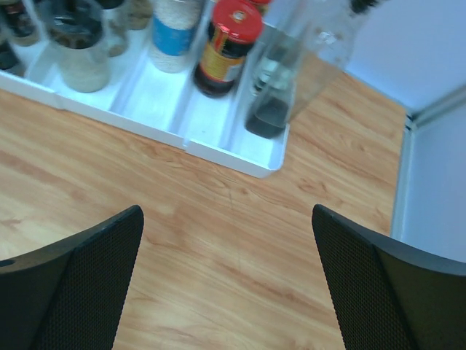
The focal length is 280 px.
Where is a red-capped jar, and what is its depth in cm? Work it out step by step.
Location: (235, 25)
Edges: (207, 42), (247, 54)
Apparent size = √((247 - 207)² + (54 - 42)²) = 42 px
Actual size ≈ 5.3 cm
Depth = focal length · actual size / apparent size = 280 · 5.3 / 42 = 35.3 cm
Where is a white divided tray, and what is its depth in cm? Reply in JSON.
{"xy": [149, 102], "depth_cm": 41.6}
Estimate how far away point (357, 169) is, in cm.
50.1
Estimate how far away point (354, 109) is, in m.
0.546
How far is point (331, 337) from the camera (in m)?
0.390
